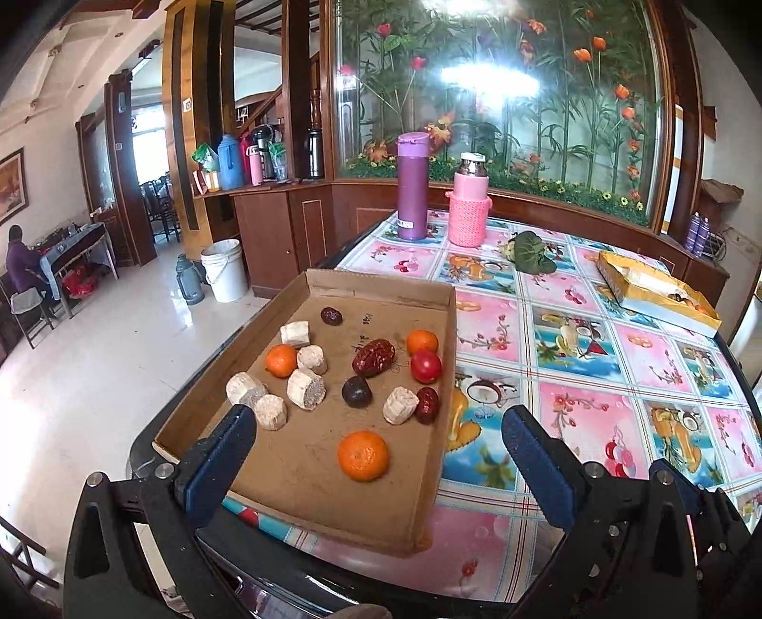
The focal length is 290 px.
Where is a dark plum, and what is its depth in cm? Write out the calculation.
Position in the image: (357, 393)
Edges: (349, 378), (363, 407)
Apparent span = sqrt((363 - 349)^2 + (407 - 378)^2) = 32 px
True span ≈ 2.8 cm
Depth = focal length * true span / apparent span = 290 * 2.8 / 32 = 25.4 cm
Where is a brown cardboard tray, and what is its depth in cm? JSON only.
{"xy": [431, 294], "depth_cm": 36.5}
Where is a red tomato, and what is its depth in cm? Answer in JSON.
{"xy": [426, 367], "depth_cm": 25.8}
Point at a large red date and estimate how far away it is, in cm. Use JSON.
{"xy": [373, 357], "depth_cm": 26.9}
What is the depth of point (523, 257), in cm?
46.5
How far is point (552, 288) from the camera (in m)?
0.424
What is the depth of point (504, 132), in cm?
110.7
